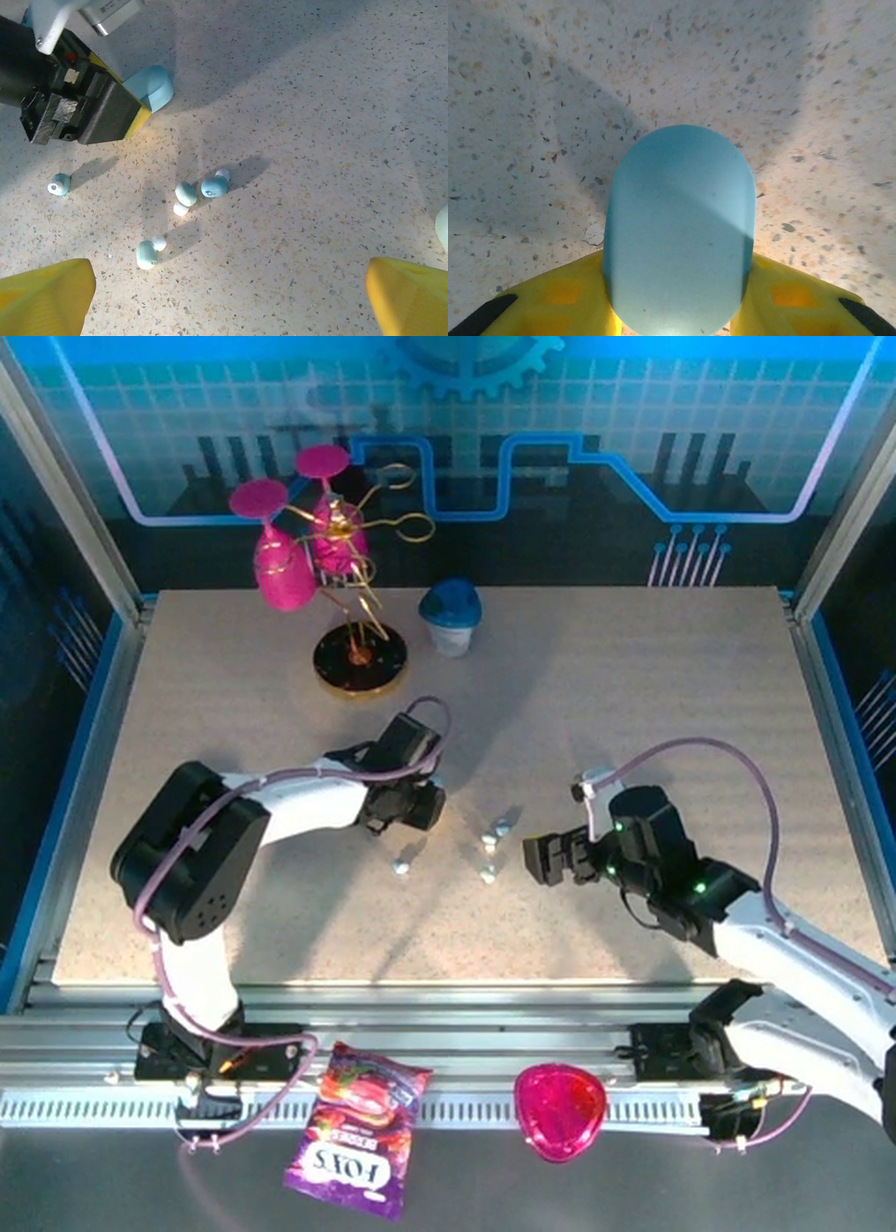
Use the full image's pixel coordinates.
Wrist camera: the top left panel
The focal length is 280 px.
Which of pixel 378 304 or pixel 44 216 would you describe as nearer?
pixel 378 304

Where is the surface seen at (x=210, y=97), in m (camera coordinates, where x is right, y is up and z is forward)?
(-0.015, 0.074, 0.277)

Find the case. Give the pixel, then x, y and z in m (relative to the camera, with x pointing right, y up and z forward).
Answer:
(153, 85), at (-0.069, 0.083, 0.264)

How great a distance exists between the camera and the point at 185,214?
0.736 feet

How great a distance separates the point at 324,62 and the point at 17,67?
0.248 meters

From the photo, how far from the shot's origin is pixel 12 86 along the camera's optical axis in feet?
0.585

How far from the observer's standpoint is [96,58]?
21.3 centimetres

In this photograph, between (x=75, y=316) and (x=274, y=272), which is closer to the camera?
(x=75, y=316)

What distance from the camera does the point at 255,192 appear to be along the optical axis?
0.222 meters

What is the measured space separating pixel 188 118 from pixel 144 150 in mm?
53

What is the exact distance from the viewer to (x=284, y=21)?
30.0 centimetres

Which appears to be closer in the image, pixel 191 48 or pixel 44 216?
pixel 44 216

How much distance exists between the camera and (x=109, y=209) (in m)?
0.246

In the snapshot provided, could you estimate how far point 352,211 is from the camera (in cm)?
19.8

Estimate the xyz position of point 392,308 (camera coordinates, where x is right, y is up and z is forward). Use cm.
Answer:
(5.0, -4.1, 8.0)

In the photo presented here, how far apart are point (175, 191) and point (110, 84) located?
9.9cm

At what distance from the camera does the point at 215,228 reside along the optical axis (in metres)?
0.216
